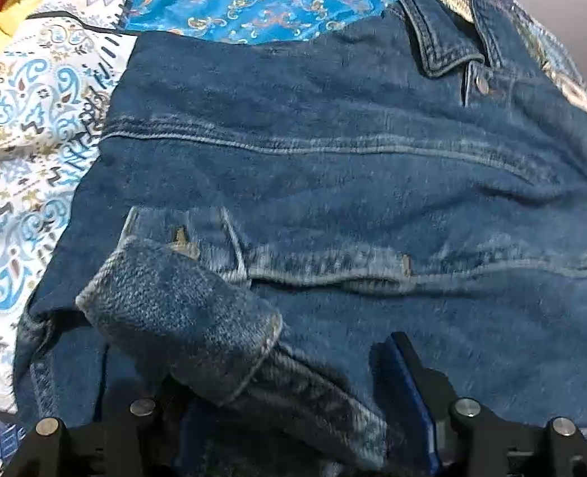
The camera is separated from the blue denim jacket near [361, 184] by 167 millimetres.
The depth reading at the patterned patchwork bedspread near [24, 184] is 146 millimetres.
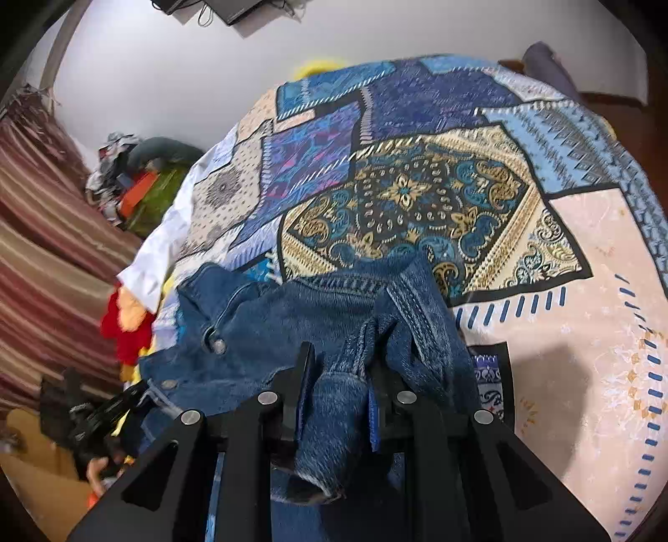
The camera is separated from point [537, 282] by 125 millimetres.
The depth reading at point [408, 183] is 188 millimetres.
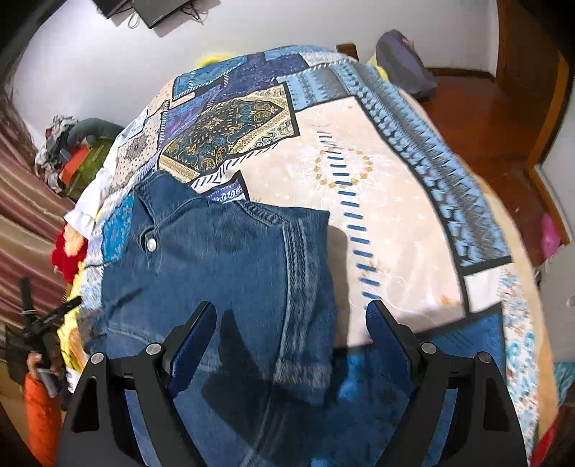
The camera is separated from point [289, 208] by 171 millimetres.
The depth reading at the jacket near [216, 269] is 177 millimetres.
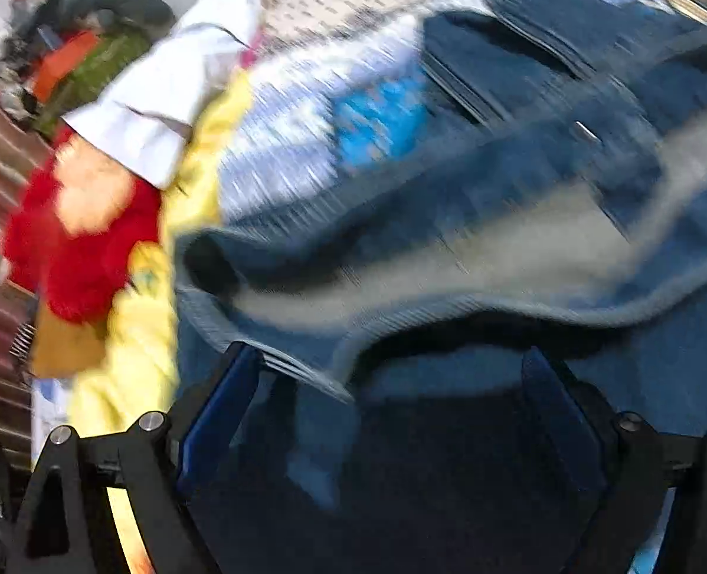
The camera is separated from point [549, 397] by 86 millimetres.
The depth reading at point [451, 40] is 163 millimetres.
